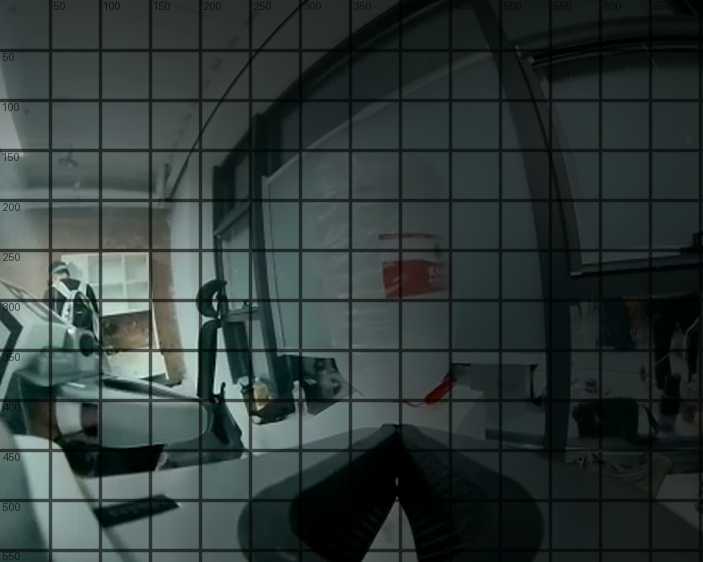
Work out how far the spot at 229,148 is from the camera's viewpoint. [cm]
218.6
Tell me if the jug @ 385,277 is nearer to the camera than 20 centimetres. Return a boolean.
false
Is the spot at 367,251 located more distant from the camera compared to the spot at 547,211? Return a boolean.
false
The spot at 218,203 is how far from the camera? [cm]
243.8
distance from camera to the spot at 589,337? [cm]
62.2
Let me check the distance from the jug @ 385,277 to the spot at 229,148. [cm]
250.4
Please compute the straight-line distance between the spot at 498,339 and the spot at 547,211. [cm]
46.2
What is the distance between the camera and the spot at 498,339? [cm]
76.9
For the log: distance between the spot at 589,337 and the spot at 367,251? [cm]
86.6
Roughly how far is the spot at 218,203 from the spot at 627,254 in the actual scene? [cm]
299.9
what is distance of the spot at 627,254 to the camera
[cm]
46.0
